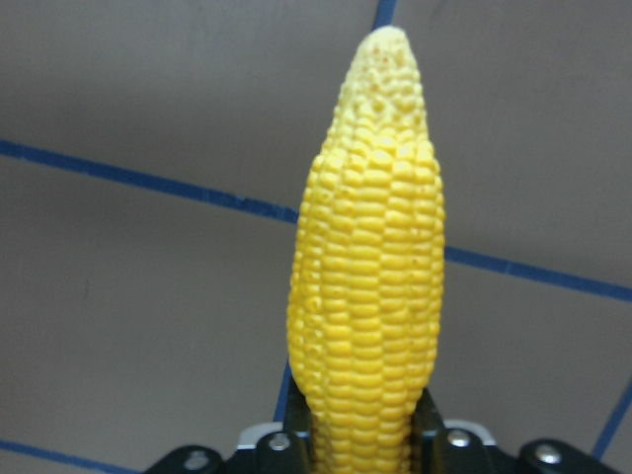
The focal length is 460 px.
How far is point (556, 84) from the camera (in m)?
0.27
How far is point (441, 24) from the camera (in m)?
0.26
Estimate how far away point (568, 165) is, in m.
0.28
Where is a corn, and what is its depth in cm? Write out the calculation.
Location: (367, 271)
Edge pixels: (295, 244), (443, 258)
Apparent size = sqrt((443 - 295)^2 + (258 - 244)^2) = 149 px
Real size ≈ 4.2 cm
Depth = focal length * real size / apparent size = 460 * 4.2 / 149 = 13.0 cm
